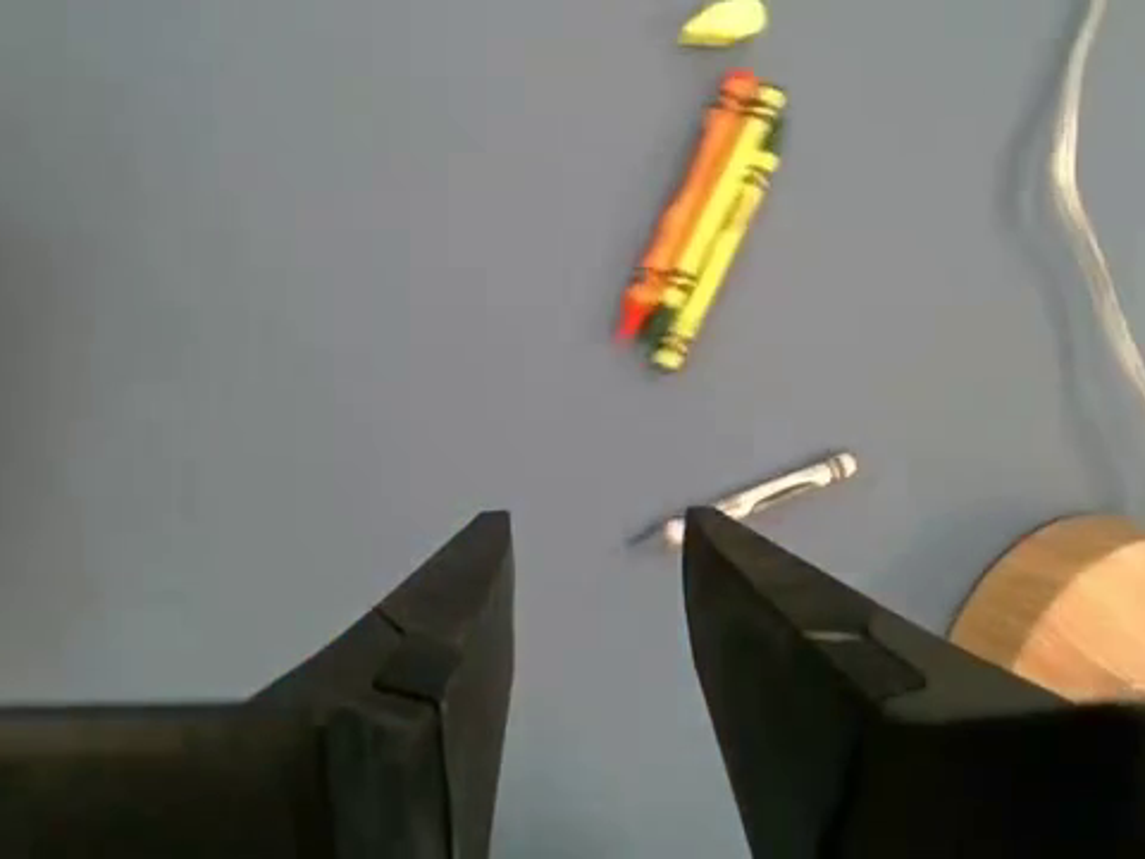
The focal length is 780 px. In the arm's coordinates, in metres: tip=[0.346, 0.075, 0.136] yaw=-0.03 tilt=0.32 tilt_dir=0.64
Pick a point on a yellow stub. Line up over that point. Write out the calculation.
Yellow stub: pixel (707, 34)
Going straight down, the gripper lands at: (441, 415)
Error right in the image ≈ 0.083 m
Error up in the image ≈ 0.119 m
Image right, in the arm's axes = (cos(yaw), sin(yaw)) = (cos(-0.03), sin(-0.03)) = (1.000, -0.030)
Image up, in the arm's axes = (-sin(yaw), cos(yaw)) = (0.030, 1.000)
Move = error right * image right + error up * image up = 0.083 * (1.000, -0.030) + 0.119 * (0.030, 1.000) = (0.087, 0.117) m
Target = tip + move = (0.346, 0.075) + (0.087, 0.117) = (0.433, 0.192) m
Length of the move = sqrt(0.087^2 + 0.117^2) = 0.146 m
Lined up to begin with (within 0.02 m)? 0.146 >= 0.02, so no
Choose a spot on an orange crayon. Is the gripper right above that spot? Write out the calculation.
Orange crayon: pixel (740, 84)
Going straight down, the gripper lands at: (441, 415)
Error right in the image ≈ 0.096 m
Error up in the image ≈ 0.105 m
Image right, in the arm's axes = (cos(yaw), sin(yaw)) = (cos(-0.03), sin(-0.03)) = (1.000, -0.030)
Image up, in the arm's axes = (-sin(yaw), cos(yaw)) = (0.030, 1.000)
Move = error right * image right + error up * image up = 0.096 * (1.000, -0.030) + 0.105 * (0.030, 1.000) = (0.099, 0.102) m
Target = tip + move = (0.346, 0.075) + (0.099, 0.102) = (0.445, 0.177) m
Length of the move = sqrt(0.099^2 + 0.102^2) = 0.142 m
Lined up (within 0.02 m)? 0.142 >= 0.02, so no
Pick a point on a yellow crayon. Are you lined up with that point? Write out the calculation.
Yellow crayon: pixel (681, 332)
Going straight down, the gripper lands at: (441, 415)
Error right in the image ≈ 0.079 m
Error up in the image ≈ 0.026 m
Image right, in the arm's axes = (cos(yaw), sin(yaw)) = (cos(-0.03), sin(-0.03)) = (1.000, -0.030)
Image up, in the arm's axes = (-sin(yaw), cos(yaw)) = (0.030, 1.000)
Move = error right * image right + error up * image up = 0.079 * (1.000, -0.030) + 0.026 * (0.030, 1.000) = (0.080, 0.024) m
Target = tip + move = (0.346, 0.075) + (0.080, 0.024) = (0.426, 0.099) m
Length of the move = sqrt(0.080^2 + 0.024^2) = 0.084 m
Lined up (within 0.02 m)? 0.084 >= 0.02, so no
